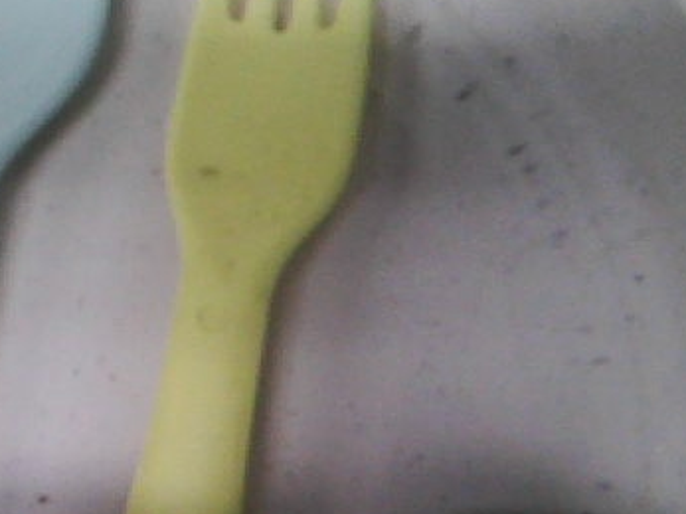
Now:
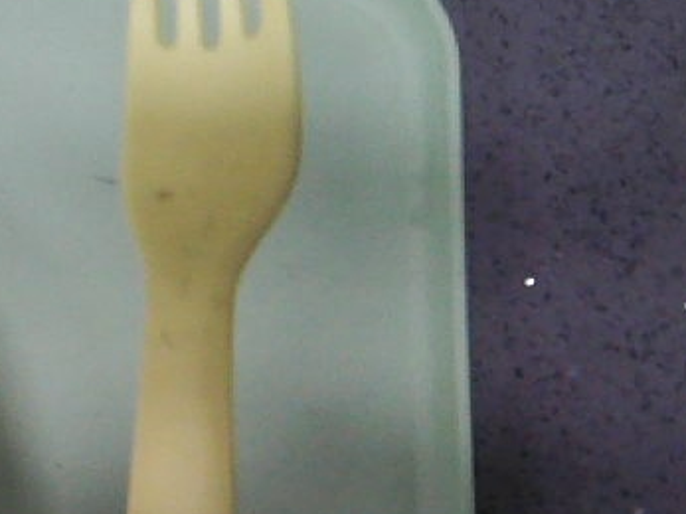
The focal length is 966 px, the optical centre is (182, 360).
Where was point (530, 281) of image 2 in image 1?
out of view
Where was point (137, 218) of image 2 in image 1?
moved
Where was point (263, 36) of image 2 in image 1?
moved
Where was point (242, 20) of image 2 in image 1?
moved
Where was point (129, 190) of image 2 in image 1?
moved
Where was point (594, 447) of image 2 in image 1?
out of view
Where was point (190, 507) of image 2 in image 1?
moved
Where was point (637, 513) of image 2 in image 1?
out of view
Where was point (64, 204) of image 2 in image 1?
out of view
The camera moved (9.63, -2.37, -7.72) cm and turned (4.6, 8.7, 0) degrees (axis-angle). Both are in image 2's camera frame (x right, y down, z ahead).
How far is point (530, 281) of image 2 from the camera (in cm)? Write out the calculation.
Match in image 1: out of view, so can't triangulate
Depth ≈ 23.3 cm
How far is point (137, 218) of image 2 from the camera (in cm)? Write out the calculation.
Match in image 1: it moved, so can't triangulate
Depth ≈ 12.7 cm
